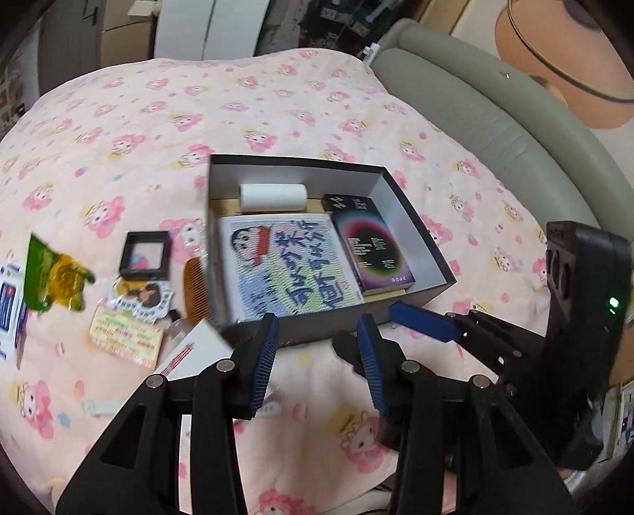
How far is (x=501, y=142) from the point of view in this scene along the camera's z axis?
582 mm

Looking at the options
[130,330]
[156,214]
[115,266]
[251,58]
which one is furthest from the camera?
[251,58]

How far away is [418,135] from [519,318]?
0.58m

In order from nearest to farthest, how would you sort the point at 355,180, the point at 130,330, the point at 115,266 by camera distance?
1. the point at 130,330
2. the point at 115,266
3. the point at 355,180

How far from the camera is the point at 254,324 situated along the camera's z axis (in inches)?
7.46

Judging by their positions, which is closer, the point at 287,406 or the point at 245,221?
the point at 287,406

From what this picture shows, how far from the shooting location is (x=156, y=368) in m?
0.21

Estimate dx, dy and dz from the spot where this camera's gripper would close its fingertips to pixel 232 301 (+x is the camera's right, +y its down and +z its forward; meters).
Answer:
(-0.092, 0.014, 0.129)

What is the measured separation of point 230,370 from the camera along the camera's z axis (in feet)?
0.24

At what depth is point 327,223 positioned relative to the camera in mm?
375

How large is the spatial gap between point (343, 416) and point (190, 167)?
1.521 feet

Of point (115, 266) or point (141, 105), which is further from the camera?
point (141, 105)

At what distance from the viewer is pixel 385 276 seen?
349mm

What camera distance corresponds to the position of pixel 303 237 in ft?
1.12

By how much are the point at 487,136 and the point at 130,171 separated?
3.396 ft

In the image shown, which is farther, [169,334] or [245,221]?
[245,221]

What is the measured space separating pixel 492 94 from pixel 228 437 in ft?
3.69

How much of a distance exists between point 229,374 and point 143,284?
0.882ft

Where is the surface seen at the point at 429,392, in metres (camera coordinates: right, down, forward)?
(0.036, 0.042, 0.062)

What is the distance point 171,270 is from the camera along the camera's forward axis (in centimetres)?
28.3

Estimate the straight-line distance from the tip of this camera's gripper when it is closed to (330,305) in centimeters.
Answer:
16.9

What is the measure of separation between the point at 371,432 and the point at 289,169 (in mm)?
377

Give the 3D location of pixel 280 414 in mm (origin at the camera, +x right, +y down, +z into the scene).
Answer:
(-39, 174, 230)

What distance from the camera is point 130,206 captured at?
30.3 centimetres

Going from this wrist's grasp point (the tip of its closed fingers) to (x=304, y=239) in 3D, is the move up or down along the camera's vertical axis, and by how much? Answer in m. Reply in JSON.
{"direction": "up", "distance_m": 0.061}

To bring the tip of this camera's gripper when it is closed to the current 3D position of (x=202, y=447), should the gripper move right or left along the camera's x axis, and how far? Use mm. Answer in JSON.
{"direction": "left", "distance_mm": 27}

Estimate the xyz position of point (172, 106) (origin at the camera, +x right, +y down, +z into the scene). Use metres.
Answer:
(-0.388, -0.413, 0.483)
